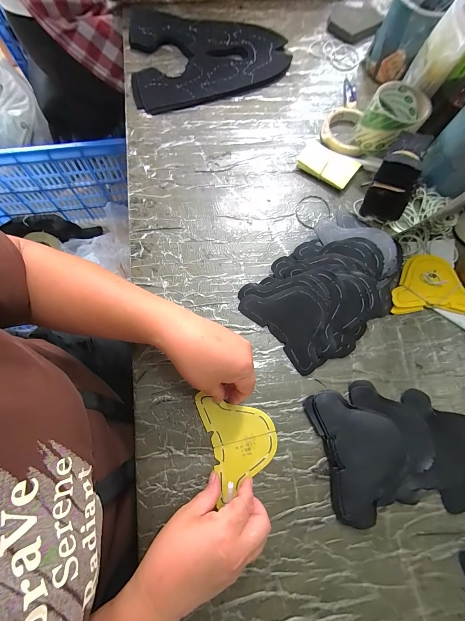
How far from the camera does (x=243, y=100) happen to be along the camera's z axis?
49.4 centimetres

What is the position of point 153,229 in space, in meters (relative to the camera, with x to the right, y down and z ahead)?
(-0.123, -0.125, 0.402)

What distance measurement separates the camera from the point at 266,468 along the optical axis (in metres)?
0.312

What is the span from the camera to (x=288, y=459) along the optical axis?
31.7 centimetres

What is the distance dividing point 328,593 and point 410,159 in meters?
0.536

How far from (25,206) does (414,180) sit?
3.257 ft

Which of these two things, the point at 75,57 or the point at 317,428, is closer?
the point at 317,428

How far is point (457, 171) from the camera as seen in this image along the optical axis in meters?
0.400

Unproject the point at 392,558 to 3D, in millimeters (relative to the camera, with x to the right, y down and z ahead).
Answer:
(184, 285, 291)

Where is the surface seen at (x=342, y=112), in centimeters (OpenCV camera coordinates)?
(19.5, -35.0, 48.0)

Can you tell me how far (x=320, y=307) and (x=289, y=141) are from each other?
322mm

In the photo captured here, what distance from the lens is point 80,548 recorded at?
192mm

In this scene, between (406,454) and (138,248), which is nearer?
(406,454)

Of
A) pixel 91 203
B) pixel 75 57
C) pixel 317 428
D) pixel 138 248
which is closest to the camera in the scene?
pixel 317 428

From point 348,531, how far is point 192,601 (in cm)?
18.9

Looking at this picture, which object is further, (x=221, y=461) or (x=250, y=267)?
(x=250, y=267)

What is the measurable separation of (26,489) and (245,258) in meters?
0.348

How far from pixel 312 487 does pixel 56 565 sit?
26.3 cm

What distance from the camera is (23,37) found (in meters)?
0.629

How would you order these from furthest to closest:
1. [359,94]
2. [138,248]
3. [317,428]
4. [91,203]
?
[91,203] → [359,94] → [138,248] → [317,428]

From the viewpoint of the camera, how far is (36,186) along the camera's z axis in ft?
2.401

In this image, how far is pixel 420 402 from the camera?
0.343 m

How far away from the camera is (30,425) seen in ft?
0.609
